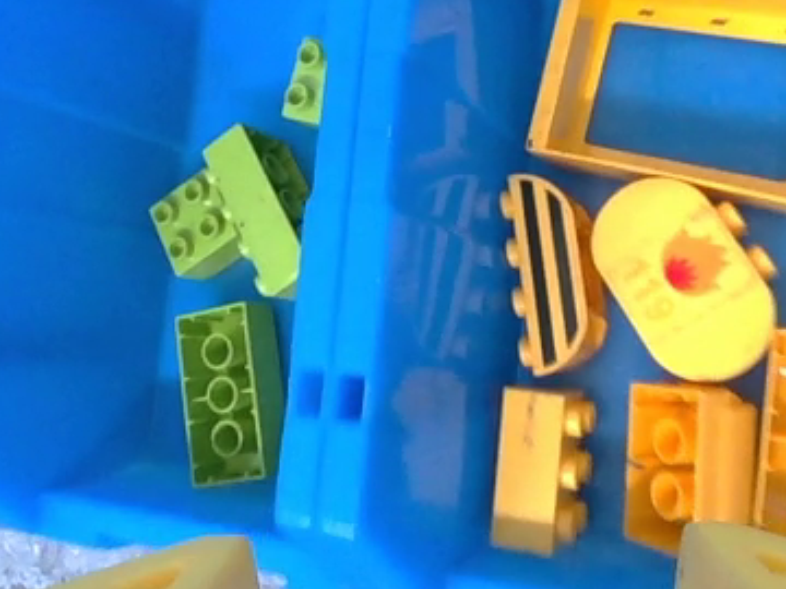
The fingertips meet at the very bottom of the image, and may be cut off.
**What lateral offset separates the green brick near <228, 347> from the gripper's fingertips?
(A) right by 3.4 inches
(B) left by 3.4 inches**
B

**What is the projected distance from the fingertips to the green brick near <228, 347> along the approach direction?
(A) 12.6 inches
(B) 31.6 inches
(C) 8.0 inches
(D) 20.0 inches**
C

